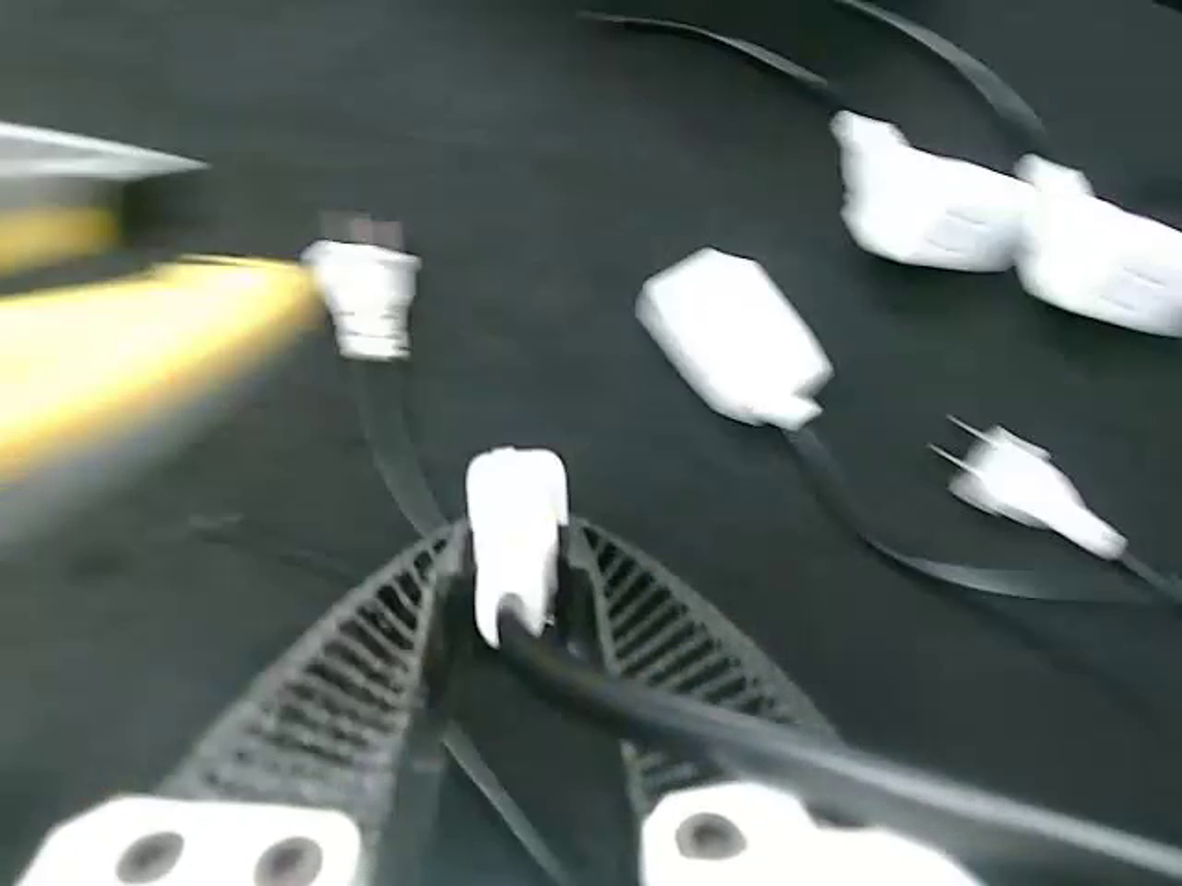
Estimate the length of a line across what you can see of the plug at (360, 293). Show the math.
Actual size ≈ 3.2 cm
Endpoints: (330, 306), (417, 271)
Apparent size = √((417 − 330)² + (306 − 271)²) = 94 px
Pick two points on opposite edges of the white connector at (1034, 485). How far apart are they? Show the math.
Actual size ≈ 2.2 cm
Endpoints: (1015, 521), (1050, 458)
Apparent size = √((1050 − 1015)² + (521 − 458)²) = 72 px
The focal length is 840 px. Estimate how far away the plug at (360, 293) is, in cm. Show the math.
Depth = focal length × actual size / apparent size = 840 × 3.2 / 94 = 28.6 cm
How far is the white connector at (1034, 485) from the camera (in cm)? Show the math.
Depth = focal length × actual size / apparent size = 840 × 2.2 / 72 = 25.7 cm
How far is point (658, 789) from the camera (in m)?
0.08
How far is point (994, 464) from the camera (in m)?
0.26
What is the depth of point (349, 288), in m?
0.29
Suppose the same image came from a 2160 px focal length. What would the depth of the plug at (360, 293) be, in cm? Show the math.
Depth = focal length × actual size / apparent size = 2160 × 3.2 / 94 = 73.5 cm
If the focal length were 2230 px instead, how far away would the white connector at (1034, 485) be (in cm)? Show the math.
Depth = focal length × actual size / apparent size = 2230 × 2.2 / 72 = 68.1 cm
